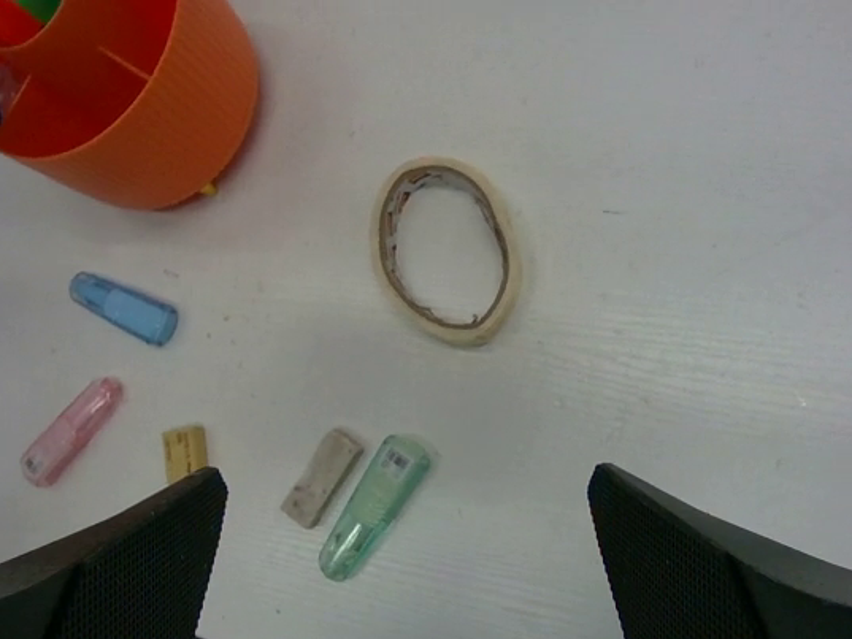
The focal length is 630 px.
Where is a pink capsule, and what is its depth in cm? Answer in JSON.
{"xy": [70, 428], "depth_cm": 39.2}
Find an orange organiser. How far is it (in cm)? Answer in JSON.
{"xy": [132, 121], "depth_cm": 30.4}
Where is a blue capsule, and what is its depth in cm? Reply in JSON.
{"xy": [122, 309], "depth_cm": 38.6}
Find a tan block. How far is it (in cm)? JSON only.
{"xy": [184, 451], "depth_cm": 36.5}
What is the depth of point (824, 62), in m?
0.299
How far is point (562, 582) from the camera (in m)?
0.306
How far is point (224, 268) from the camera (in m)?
0.385
